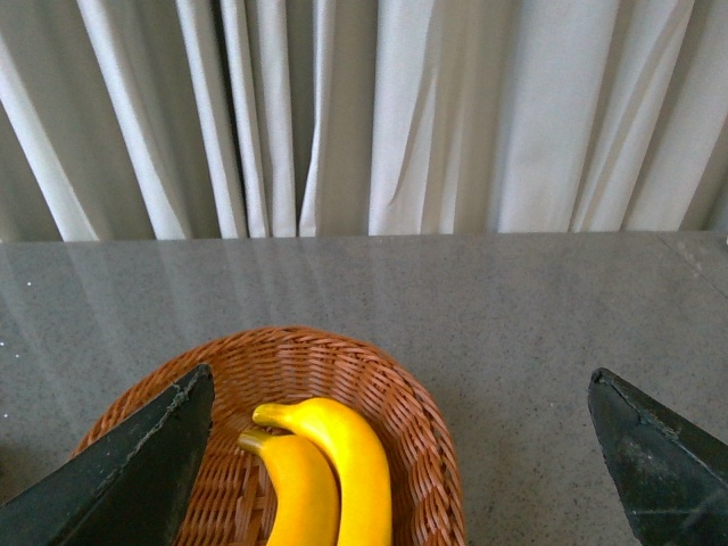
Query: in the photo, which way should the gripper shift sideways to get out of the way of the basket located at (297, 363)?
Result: Right.
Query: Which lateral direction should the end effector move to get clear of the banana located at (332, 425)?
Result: Right.
